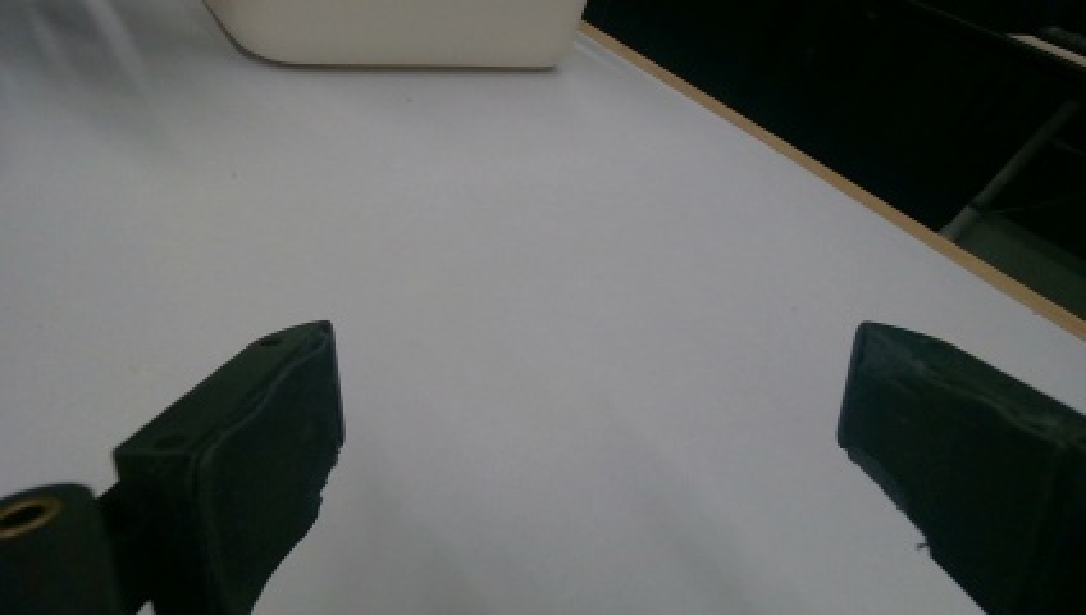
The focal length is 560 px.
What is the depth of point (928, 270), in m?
0.35
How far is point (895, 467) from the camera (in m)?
0.08
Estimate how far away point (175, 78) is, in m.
0.28
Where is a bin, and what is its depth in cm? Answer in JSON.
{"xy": [398, 34], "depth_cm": 33.7}
